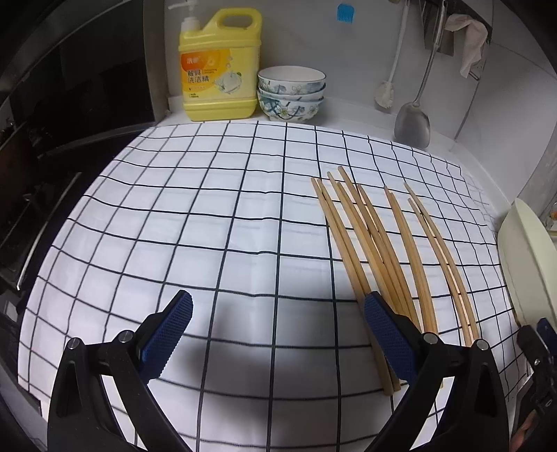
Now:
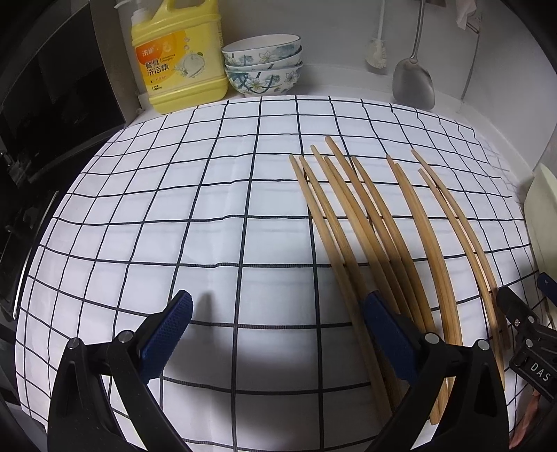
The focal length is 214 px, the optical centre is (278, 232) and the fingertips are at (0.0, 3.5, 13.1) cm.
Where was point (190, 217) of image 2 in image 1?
[234, 215]
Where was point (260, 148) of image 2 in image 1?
[287, 168]
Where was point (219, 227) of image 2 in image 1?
[259, 225]
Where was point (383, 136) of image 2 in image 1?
[382, 170]
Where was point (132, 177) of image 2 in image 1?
[171, 174]
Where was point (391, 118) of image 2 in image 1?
[391, 155]
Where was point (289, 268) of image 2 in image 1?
[312, 259]
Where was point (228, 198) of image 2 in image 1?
[265, 204]
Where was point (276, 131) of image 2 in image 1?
[300, 156]
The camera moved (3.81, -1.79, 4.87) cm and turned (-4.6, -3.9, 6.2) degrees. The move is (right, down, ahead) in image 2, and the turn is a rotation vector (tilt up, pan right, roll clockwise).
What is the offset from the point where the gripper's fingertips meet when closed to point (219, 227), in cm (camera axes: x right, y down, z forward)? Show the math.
Match in image 1: (259, 225)
Lens distortion: small
Corrected for the turn = (259, 225) rotated by (4.6, 3.9, -6.2) degrees = (272, 209)
Parallax in x = 272 - 219 = 53 px
Pixels from centre = 272 - 278 = -6 px
Depth = (focal length * move right - pixels from centre * move ahead) / parallax = (214 * 3.81 - (-6) * 4.87) / 53 = (815.34 - (-29.22)) / 53 = 844.56 / 53 = 15.9 cm
Right of the camera = (x - centre x) * depth / focal length = (219 - 278) * 15.9 / 214 = -4.4 cm
Down from the camera = (y - centre y) * depth / focal length = (227 - 232) * 15.9 / 214 = -0.4 cm
From the fingertips = (right, down, depth) - fingertips = (-4.4, -0.4, 15.9) - (0.0, 3.5, 13.1) = (-4.4, -3.9, 2.8) cm
Between the fingers? no
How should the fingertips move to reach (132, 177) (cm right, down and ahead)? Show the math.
Match in image 1: (171, 174)
Lens distortion: too large to triangulate
Depth ≈ 19.6 cm
Right of the camera ≈ -16.7 cm
Down from the camera ≈ -6.2 cm
From the fingertips = (right, down, depth) - fingertips = (-16.7, -6.2, 19.6) - (0.0, 3.5, 13.1) = (-16.7, -9.7, 6.5) cm
Between the fingers? no
